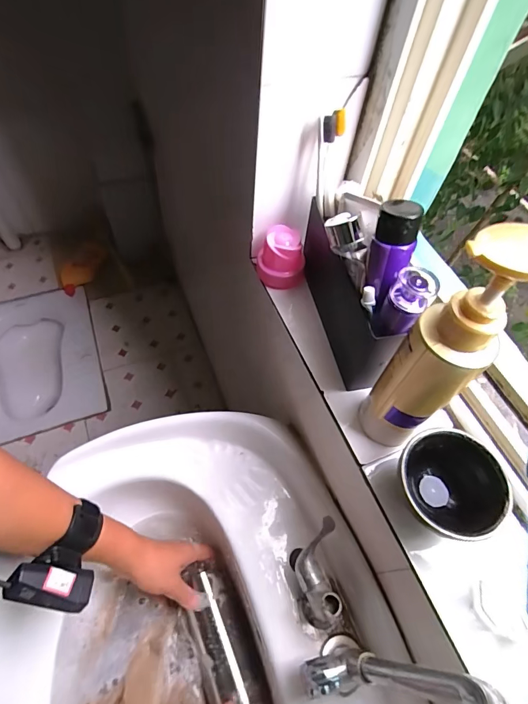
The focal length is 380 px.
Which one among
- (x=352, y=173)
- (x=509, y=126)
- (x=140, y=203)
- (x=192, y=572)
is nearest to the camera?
(x=352, y=173)

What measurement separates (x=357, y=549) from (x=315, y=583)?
0.189ft

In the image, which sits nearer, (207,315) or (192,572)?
(192,572)

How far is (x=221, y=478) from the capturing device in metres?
0.498

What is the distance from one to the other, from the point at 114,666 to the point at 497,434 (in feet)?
1.638

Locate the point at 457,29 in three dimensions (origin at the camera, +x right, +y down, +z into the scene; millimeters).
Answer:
(175, -291, 345)

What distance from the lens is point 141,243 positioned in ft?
4.315

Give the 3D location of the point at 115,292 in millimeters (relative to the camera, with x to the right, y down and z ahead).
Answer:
(-526, -211, 1355)

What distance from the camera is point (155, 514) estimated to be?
532mm

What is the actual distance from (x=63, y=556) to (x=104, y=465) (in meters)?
0.126

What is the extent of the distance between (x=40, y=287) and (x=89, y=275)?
0.165 m

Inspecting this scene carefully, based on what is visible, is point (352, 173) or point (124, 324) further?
point (124, 324)

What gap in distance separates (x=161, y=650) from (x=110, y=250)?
49.39 inches

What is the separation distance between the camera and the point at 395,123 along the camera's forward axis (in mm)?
380

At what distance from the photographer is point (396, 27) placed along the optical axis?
12.64 inches

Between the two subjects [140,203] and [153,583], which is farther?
[140,203]

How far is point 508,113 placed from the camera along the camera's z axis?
5.408ft

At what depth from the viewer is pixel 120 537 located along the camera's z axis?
0.417 meters

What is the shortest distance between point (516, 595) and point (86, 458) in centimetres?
45.8

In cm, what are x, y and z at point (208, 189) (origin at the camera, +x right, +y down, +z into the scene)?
(-15.2, -44.2, 104.2)

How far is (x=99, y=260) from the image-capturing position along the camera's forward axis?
4.513 ft

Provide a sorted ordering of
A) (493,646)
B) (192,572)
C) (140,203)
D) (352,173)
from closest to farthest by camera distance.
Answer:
(493,646) < (352,173) < (192,572) < (140,203)

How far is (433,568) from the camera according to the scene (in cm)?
32.6
